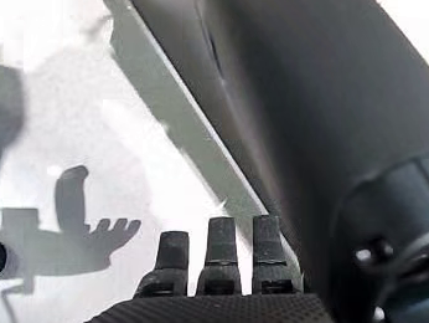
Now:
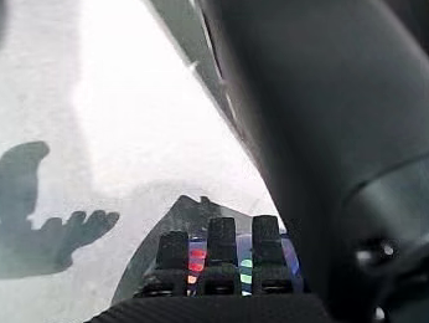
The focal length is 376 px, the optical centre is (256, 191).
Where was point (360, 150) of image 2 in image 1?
on the gripper
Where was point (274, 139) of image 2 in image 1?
on the gripper
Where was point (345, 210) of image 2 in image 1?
on the gripper
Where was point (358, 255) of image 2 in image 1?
on the gripper
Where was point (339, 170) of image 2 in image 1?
on the gripper
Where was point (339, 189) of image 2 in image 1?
on the gripper
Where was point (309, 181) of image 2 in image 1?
on the gripper
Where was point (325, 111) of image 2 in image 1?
on the gripper
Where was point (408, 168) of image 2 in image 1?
on the gripper
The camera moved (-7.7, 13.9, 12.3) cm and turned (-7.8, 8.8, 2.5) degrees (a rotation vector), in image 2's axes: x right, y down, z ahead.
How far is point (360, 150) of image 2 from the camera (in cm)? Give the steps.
Match in image 1: it moves with the camera, so can't triangulate
Depth: about 5.3 cm
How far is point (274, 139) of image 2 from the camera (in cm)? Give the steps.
Match in image 1: it moves with the camera, so can't triangulate
Depth: about 6.2 cm
